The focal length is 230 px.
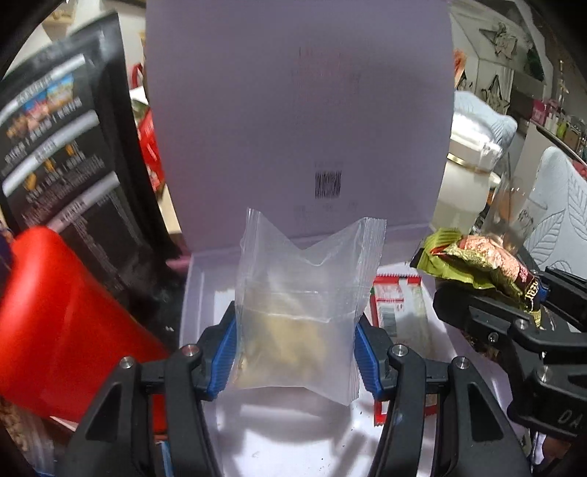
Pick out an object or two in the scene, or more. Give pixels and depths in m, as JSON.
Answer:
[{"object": "red-and-white printed sachet", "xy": [394, 312], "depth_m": 0.177}]

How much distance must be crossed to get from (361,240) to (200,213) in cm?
11.1

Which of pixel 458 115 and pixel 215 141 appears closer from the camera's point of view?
pixel 215 141

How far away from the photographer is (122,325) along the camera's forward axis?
9.7cm

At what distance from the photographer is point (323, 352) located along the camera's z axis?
9.0 cm

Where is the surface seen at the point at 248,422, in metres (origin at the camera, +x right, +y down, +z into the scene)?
(-0.032, 0.127, 0.126)

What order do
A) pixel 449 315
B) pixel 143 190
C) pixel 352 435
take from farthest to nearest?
pixel 143 190, pixel 352 435, pixel 449 315

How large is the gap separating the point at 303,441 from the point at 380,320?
11.6 centimetres

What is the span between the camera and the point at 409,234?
192mm

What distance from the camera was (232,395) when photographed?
0.140 m

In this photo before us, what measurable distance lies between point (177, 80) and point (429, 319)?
26.9cm

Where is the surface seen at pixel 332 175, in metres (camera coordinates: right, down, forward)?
(0.027, -0.050, 0.146)

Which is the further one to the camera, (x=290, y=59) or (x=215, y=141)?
(x=215, y=141)

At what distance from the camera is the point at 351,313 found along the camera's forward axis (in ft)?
0.293

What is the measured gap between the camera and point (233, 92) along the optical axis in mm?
103

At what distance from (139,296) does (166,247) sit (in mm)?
52

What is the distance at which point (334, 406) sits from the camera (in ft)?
0.438

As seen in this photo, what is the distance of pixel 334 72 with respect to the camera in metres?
0.102
